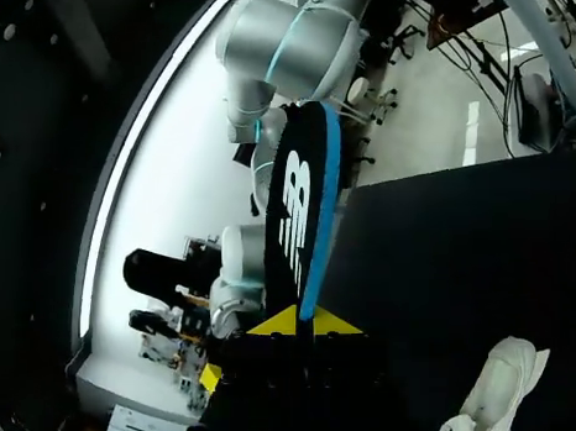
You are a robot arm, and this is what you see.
Operator: Report the depth difference of pixel (432, 141) with respect to pixel (409, 387). Answer in meters.
Robot: approximately 1.30 m
Operator: Estimate the distance between the camera and pixel (156, 37). Answer in meters.
Robot: approximately 2.44 m
Operator: how much deeper in the frame is pixel (157, 245) than pixel (83, 229)
Answer in meters.
Robot: approximately 0.59 m
